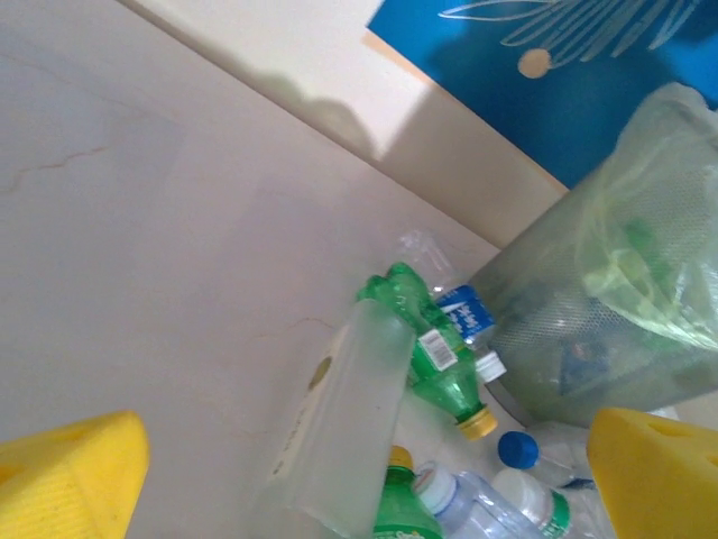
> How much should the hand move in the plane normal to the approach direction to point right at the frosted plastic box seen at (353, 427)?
Left by 0.6 cm, down by 12.8 cm.
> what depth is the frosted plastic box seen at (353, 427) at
26.5 cm.
